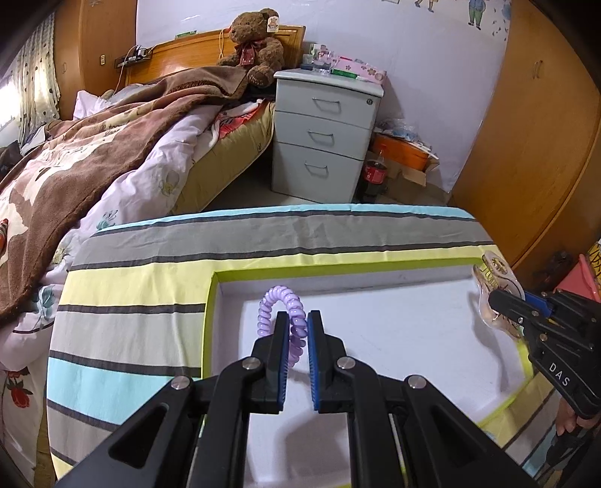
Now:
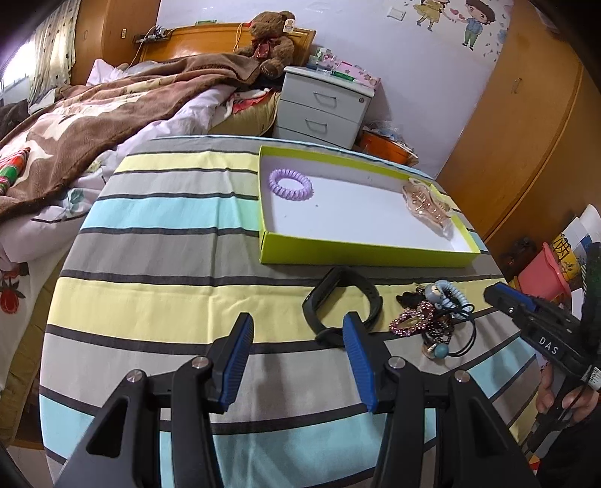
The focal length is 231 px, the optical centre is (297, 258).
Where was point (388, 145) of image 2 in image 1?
[404, 147]
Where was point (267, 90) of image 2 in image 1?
[259, 102]
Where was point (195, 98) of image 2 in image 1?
[168, 133]
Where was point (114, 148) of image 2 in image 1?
[77, 225]
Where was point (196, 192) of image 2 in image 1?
[140, 363]
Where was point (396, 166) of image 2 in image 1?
[430, 214]
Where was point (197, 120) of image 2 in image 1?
[169, 164]
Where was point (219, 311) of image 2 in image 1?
out of view
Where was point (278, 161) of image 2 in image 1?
[247, 289]
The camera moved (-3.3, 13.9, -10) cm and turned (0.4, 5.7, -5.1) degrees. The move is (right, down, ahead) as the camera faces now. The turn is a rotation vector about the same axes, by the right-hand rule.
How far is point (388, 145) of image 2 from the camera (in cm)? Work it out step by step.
Same point in image 1: (404, 147)
Lens distortion: too large to triangulate
Estimated depth: about 109.5 cm
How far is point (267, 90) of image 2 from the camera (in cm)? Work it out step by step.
Same point in image 1: (259, 102)
Lens distortion: too large to triangulate
Estimated depth: about 87.7 cm
